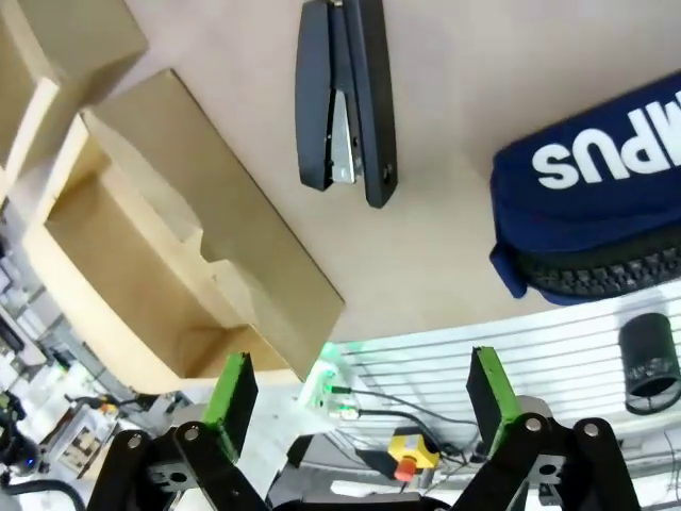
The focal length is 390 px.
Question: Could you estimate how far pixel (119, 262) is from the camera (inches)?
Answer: 14.0 in

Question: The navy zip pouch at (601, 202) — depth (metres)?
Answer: 0.139 m

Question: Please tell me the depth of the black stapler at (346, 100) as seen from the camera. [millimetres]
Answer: 192 mm

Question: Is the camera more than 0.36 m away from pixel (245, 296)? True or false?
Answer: False

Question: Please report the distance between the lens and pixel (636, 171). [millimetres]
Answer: 138 mm

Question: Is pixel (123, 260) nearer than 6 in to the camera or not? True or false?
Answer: False

